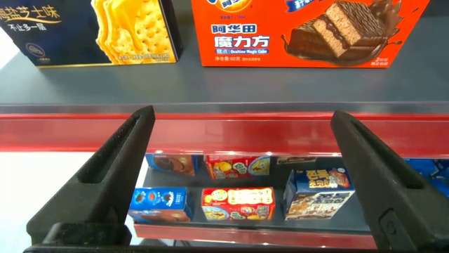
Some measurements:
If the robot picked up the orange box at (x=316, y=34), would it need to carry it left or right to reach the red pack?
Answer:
Left.
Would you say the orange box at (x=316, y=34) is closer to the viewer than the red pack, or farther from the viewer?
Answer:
Closer.
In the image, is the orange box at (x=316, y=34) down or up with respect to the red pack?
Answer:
Up.
